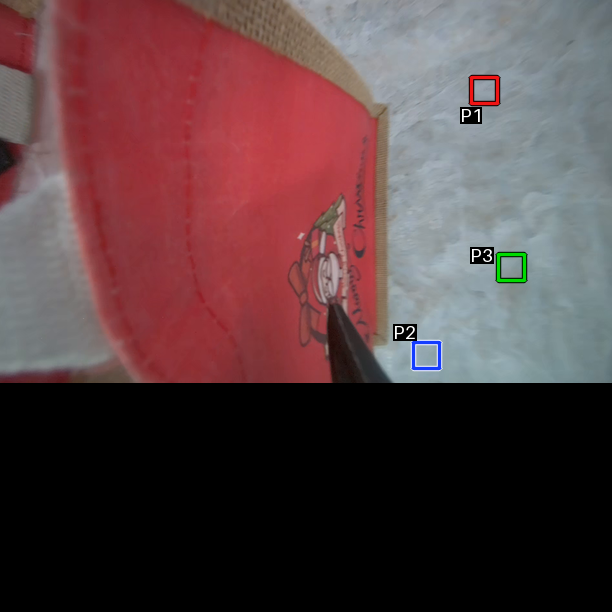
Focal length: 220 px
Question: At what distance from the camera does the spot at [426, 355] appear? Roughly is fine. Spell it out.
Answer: Eleven inches.

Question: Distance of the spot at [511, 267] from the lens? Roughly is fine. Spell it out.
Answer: Eleven inches.

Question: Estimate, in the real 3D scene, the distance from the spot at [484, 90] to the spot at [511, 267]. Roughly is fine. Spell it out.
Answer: Nine inches.

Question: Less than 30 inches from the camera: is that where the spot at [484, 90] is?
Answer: Yes.

